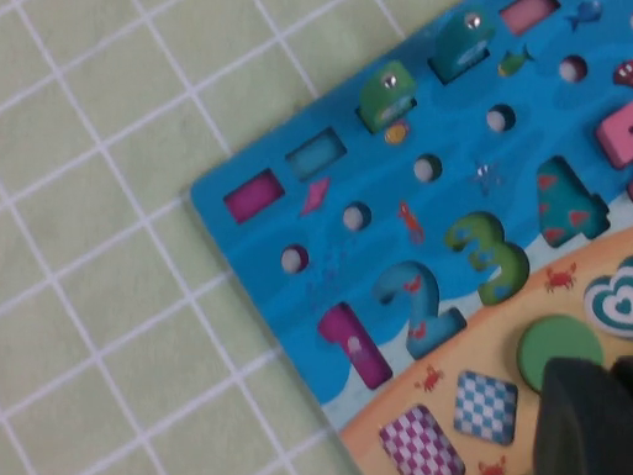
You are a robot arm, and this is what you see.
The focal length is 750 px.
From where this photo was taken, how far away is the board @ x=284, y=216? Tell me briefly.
Maybe 12.8 inches.

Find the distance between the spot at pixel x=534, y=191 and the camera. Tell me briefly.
It's 12.8 inches away.

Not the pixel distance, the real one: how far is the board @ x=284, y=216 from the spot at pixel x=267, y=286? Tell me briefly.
I get 1.2 inches.

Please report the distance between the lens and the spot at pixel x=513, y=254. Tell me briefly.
The depth is 12.6 inches.

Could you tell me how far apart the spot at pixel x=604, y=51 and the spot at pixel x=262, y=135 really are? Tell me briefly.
approx 6.1 inches

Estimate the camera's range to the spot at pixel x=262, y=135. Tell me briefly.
About 13.2 inches.

